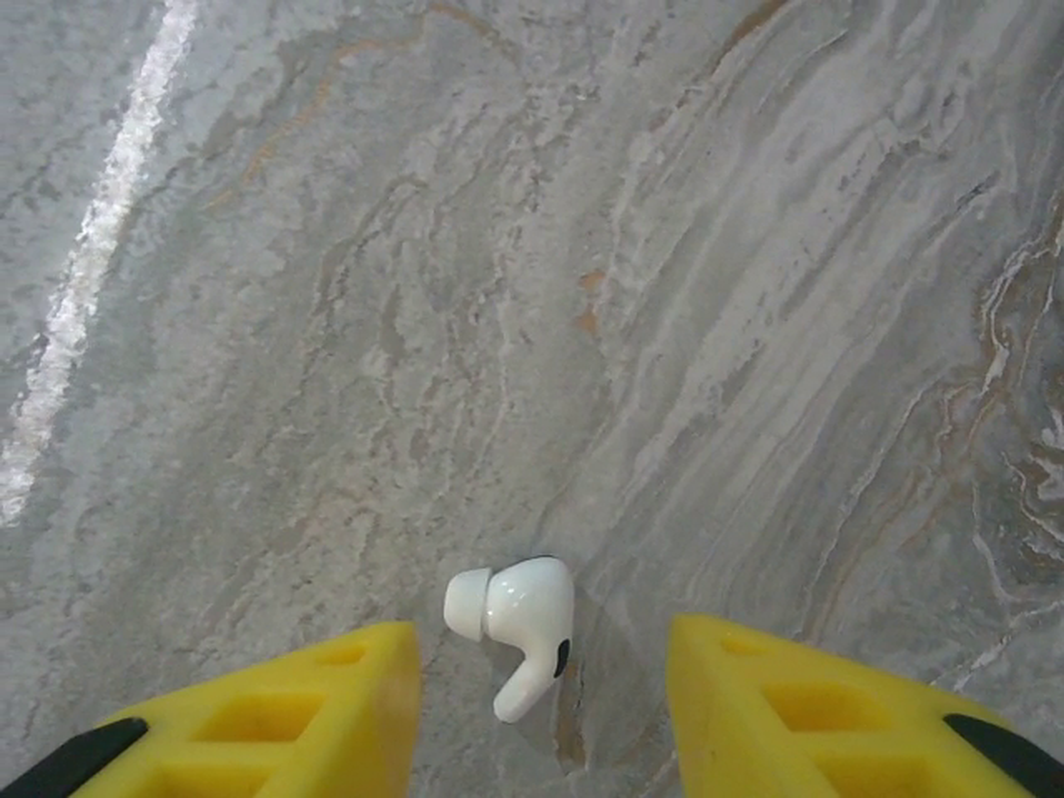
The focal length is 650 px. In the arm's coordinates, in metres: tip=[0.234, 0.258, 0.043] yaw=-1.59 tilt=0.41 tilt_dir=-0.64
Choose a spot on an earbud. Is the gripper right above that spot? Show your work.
Earbud: pixel (519, 605)
Spot straight below the gripper: (510, 583)
Gap right in the image ≈ 0.002 m
Gap up in the image ≈ -0.004 m
Image right, in the arm's axes = (cos(yaw), sin(yaw)) = (cos(-1.59), sin(-1.59)) = (-0.019, -1.000)
Image up, in the arm's axes = (-sin(yaw), cos(yaw)) = (1.000, -0.019)
Move = gap right * image right + gap up * image up = 0.002 * (-0.019, -1.000) + (-0.004) * (1.000, -0.019) = (-0.004, -0.002) m
Goal = tip + move = (0.234, 0.258) + (-0.004, -0.002) = (0.230, 0.256) m
Distance to move = sqrt((-0.004)^2 + (-0.002)^2) = 0.004 m
Lined up (within 0.02 m)? 0.004 < 0.02, so yes
